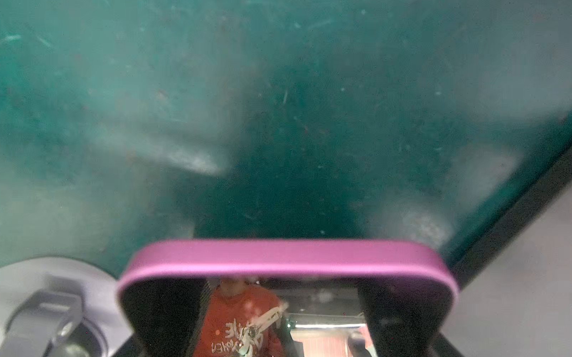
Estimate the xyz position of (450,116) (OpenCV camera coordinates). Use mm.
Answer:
(53, -19, 77)

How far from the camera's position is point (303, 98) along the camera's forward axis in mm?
77

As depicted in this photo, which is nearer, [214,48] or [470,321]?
[214,48]

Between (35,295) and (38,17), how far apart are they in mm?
99

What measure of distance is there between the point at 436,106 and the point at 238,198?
73mm

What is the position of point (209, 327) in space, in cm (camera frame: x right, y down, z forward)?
(-2.9, 5.2, 9.4)

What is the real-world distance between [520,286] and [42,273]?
7.41 inches

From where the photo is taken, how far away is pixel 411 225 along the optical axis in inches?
3.62

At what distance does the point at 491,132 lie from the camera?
0.258 ft

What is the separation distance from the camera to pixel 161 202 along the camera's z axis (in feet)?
0.302

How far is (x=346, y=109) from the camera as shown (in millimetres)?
78

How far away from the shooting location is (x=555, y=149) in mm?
80

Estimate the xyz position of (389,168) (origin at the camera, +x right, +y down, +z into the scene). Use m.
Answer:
(0.036, -0.004, 0.084)

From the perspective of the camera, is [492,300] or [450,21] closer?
[450,21]

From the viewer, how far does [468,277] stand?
0.308 ft

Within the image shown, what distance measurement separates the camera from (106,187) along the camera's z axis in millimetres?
91

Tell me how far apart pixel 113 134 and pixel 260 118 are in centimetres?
5.3

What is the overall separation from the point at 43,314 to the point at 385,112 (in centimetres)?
14.5

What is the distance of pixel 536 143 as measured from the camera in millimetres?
79

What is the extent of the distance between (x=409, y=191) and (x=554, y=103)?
5.1 cm
